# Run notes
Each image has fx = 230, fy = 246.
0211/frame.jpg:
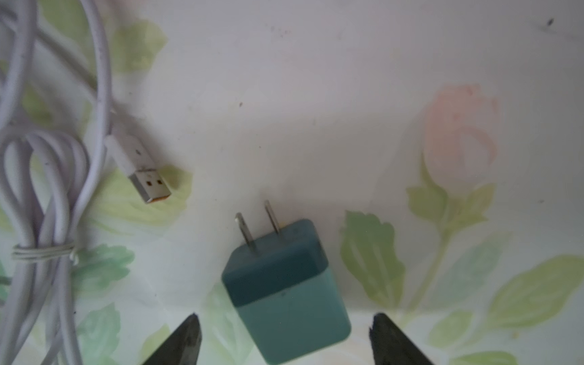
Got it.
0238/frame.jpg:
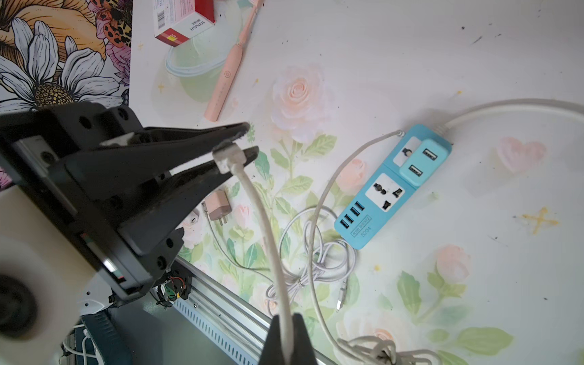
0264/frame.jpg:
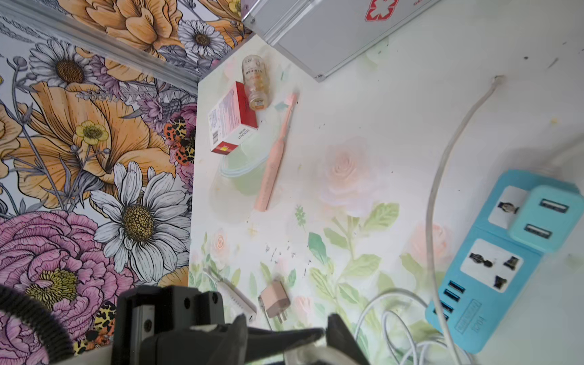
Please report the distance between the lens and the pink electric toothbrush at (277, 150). 0.444 m
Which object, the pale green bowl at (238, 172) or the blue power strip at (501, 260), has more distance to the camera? The pale green bowl
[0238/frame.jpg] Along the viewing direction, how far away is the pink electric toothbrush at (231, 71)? 0.426 m
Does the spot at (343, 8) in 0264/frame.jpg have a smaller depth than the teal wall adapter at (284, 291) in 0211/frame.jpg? No
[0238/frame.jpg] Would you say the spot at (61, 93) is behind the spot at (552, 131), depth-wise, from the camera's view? Yes
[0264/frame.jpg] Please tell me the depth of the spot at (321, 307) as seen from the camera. 0.357 m
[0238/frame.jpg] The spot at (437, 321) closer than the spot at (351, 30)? Yes
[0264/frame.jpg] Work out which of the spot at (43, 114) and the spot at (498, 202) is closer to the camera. The spot at (498, 202)
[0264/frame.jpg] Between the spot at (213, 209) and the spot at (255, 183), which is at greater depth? The spot at (213, 209)
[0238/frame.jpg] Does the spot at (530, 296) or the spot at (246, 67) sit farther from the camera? The spot at (246, 67)
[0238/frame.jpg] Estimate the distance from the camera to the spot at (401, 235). 0.308 m
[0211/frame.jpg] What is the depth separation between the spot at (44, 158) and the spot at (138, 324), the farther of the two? 0.024 m
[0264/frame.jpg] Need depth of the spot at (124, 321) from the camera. 0.116 m
